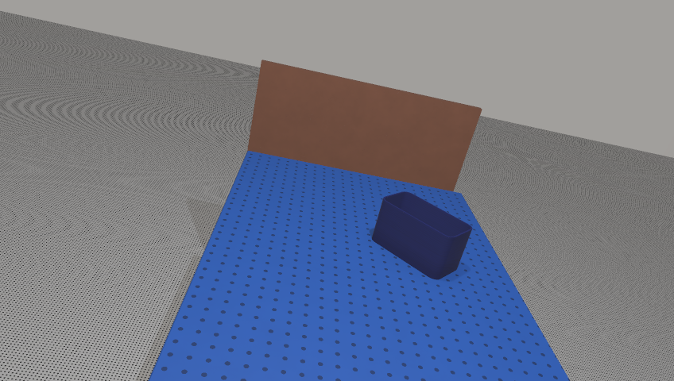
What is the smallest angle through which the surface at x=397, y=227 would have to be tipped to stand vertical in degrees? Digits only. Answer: 0
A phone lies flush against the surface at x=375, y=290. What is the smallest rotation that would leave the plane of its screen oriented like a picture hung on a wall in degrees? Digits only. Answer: 90
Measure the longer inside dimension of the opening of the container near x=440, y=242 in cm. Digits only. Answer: 17.7
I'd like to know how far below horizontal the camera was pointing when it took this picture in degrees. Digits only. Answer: 24
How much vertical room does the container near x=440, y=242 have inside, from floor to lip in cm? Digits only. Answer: 9.8
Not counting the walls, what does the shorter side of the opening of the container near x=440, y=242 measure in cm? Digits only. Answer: 9.4
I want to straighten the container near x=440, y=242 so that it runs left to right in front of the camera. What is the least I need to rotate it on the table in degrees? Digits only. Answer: 44
